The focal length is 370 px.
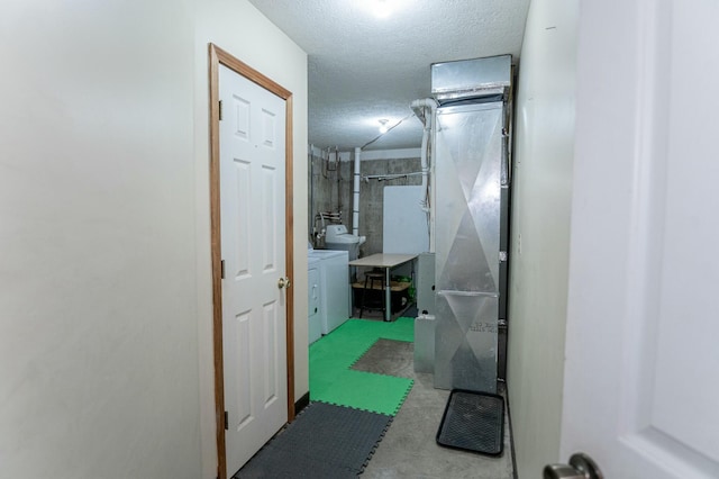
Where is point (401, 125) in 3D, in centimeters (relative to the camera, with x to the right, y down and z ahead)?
(53, -145, 468)

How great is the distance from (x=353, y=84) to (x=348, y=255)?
2.65m

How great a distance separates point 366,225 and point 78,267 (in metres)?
5.52

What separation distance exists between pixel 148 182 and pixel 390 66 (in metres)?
2.15

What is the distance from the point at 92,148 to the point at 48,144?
14 centimetres

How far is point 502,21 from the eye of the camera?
2.24m

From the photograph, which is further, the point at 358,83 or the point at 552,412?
the point at 358,83

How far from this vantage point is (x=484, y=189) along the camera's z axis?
2.84 metres

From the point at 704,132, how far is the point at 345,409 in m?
2.62

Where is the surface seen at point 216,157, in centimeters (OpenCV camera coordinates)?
(-69, -39, 176)

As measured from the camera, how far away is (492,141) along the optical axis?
2822mm

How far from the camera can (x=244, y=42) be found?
199cm

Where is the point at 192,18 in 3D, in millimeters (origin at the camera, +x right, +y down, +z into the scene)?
(-734, -971, 1621)

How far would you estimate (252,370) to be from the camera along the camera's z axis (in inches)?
82.4

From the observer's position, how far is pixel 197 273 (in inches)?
65.6

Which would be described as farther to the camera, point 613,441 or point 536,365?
point 536,365

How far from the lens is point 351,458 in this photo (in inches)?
83.2

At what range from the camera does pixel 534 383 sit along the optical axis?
4.47 ft

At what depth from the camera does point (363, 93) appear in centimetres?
348

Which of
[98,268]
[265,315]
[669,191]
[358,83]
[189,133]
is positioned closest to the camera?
[669,191]

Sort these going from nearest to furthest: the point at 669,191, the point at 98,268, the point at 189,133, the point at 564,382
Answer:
the point at 669,191 < the point at 564,382 < the point at 98,268 < the point at 189,133

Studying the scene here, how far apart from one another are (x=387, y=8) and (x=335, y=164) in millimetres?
4459

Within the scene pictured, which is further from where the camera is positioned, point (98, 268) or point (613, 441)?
point (98, 268)
